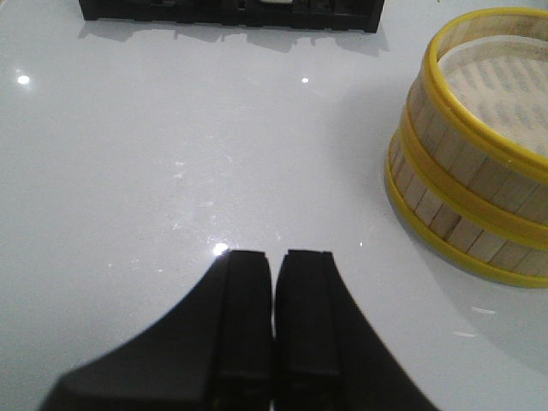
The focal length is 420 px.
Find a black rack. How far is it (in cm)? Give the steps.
Position in the image: (337, 14)
Opposite edges: (84, 16), (379, 16)
Span in the image = 379 − 84 = 295 px
Real span ≈ 40.0 cm
Distance = focal length × real span / span in the image = 420 × 40.0 / 295 = 56.9 cm
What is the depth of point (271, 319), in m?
0.088
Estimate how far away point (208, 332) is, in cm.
7.9
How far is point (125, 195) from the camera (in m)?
0.390
